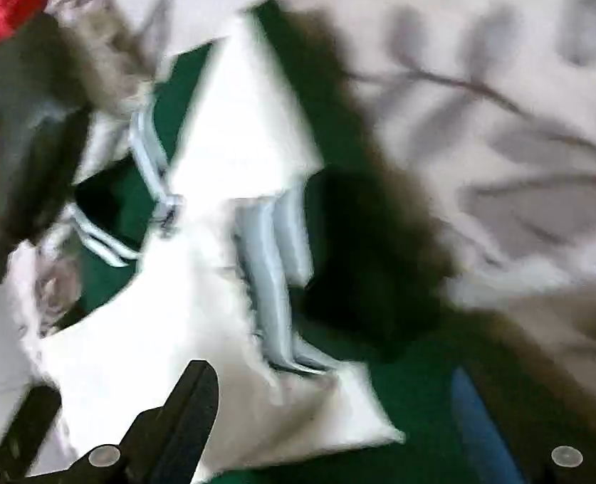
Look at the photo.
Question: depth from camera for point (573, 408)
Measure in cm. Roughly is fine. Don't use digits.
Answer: sixteen centimetres

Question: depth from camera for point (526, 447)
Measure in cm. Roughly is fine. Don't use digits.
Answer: seven centimetres

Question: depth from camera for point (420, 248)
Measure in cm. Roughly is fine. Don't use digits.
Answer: twenty-one centimetres

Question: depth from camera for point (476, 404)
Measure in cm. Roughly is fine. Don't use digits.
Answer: nine centimetres

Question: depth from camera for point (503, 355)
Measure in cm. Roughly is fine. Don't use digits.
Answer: eighteen centimetres

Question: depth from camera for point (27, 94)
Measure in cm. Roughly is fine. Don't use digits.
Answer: forty centimetres

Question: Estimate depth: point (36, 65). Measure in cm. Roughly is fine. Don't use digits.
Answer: forty-one centimetres

